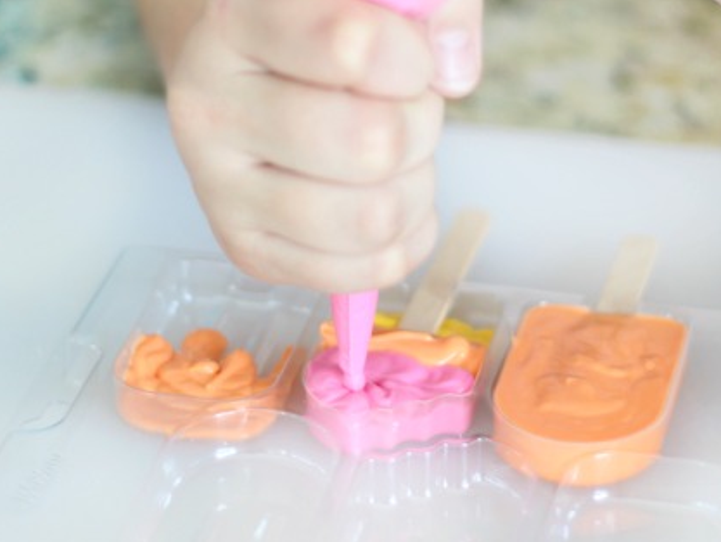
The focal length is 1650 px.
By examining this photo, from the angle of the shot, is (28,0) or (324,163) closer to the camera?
(324,163)

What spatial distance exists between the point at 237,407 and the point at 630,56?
47 centimetres

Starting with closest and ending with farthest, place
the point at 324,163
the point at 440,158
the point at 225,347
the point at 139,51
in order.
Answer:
the point at 324,163 → the point at 225,347 → the point at 440,158 → the point at 139,51

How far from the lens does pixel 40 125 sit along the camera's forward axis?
0.78m

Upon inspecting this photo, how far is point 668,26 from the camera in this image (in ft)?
3.26

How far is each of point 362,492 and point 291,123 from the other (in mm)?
129

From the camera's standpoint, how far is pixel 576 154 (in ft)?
2.44

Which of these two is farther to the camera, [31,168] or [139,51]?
[139,51]

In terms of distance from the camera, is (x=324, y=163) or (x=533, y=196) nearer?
(x=324, y=163)

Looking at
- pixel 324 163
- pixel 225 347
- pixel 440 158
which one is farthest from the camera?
pixel 440 158

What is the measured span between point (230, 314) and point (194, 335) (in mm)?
30

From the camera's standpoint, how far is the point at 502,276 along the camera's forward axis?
676 mm

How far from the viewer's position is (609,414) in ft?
1.82

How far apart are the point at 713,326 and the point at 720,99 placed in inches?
12.4

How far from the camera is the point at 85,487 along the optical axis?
21.9 inches

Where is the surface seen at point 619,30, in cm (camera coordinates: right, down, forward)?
(16, -15, 99)

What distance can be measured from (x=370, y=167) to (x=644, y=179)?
26 cm

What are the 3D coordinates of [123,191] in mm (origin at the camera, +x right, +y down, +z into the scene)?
(-104, -35, 732)

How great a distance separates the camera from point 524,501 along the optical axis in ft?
1.77

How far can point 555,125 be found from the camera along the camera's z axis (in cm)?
90

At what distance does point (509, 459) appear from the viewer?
21.8 inches

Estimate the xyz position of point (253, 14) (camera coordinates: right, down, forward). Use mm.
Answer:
(-32, -76, 489)

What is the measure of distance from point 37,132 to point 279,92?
0.30 metres
